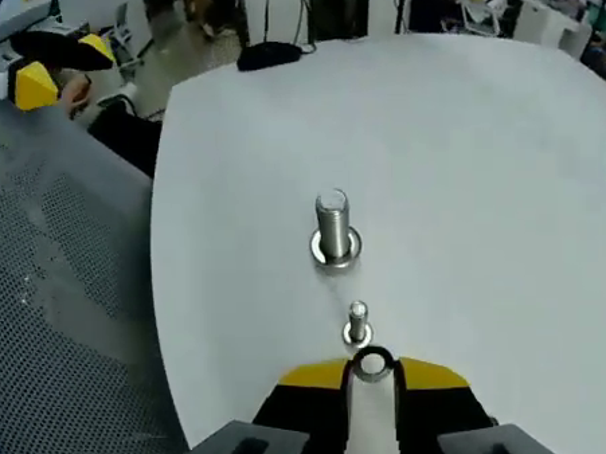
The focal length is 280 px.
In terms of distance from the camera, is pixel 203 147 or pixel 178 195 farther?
pixel 203 147

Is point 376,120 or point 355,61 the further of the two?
point 355,61

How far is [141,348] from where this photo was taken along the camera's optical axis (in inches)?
8.05

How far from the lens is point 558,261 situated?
17.8 cm

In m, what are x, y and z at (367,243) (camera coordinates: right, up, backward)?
(0.051, -0.013, -0.220)

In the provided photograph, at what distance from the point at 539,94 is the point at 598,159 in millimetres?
171

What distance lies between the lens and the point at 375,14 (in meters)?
1.73

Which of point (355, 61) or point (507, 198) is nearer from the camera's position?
point (507, 198)

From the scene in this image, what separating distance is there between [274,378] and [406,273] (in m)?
0.12

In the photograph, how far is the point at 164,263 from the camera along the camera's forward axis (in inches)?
9.37

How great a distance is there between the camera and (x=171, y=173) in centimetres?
30.6

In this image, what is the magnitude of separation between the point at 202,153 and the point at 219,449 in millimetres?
316

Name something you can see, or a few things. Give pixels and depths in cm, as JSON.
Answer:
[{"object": "thin threaded stud", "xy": [356, 324], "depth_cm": 14.3}, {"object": "thick stud", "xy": [333, 231], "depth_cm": 17.5}]

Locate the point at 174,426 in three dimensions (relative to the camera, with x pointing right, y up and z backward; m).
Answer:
(-0.114, -0.155, -0.170)

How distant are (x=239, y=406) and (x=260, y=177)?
20.3 centimetres

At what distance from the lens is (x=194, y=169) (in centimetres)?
30.2

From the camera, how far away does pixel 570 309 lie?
5.99 inches

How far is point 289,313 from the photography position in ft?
0.65
